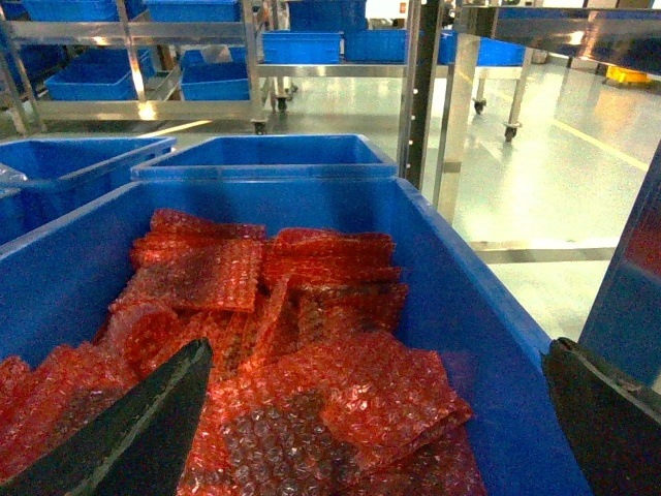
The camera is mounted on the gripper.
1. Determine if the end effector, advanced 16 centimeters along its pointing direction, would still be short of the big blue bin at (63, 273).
yes
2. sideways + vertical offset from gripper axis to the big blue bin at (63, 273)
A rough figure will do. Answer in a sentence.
Shift 25 centimeters to the left and 12 centimeters down.
